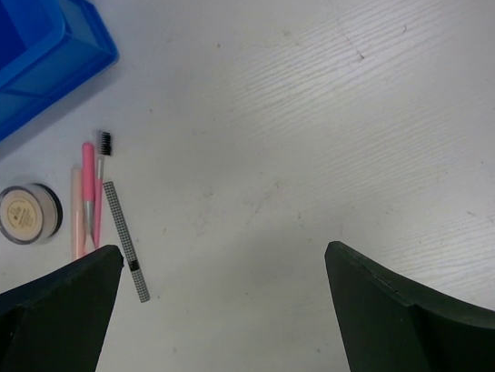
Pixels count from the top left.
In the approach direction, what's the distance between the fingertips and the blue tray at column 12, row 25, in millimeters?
276
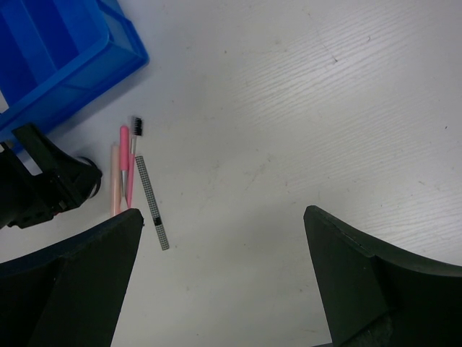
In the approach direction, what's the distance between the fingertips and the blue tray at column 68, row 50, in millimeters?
269
